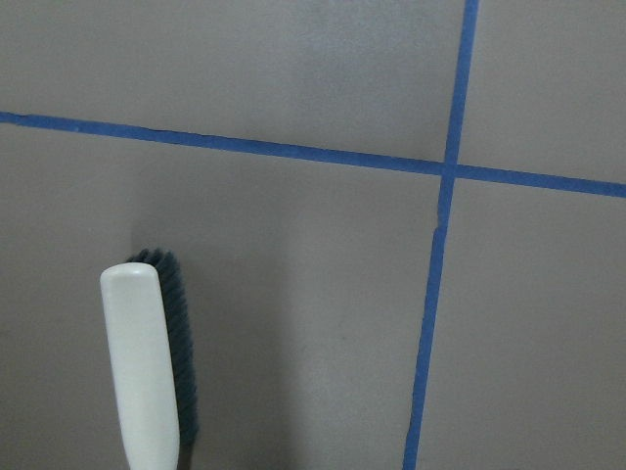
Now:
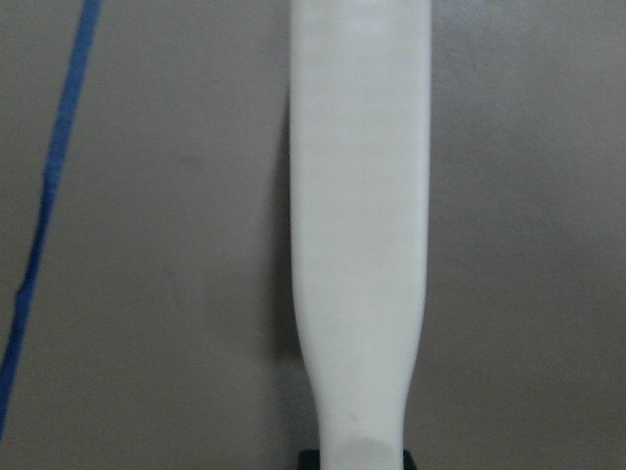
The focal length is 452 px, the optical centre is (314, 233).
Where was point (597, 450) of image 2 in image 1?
out of view
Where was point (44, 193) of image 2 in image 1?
out of view
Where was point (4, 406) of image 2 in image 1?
out of view
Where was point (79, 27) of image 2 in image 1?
out of view
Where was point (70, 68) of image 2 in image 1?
out of view
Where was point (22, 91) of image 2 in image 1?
out of view
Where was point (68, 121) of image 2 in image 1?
out of view
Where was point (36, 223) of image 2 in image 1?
out of view
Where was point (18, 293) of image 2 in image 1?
out of view
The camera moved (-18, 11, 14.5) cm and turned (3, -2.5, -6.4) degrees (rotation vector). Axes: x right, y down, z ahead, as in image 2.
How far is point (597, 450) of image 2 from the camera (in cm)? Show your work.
Same point in image 1: out of view, so can't triangulate
Depth ≈ 20.6 cm
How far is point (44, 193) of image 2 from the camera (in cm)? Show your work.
Same point in image 1: out of view, so can't triangulate
Depth ≈ 23.4 cm
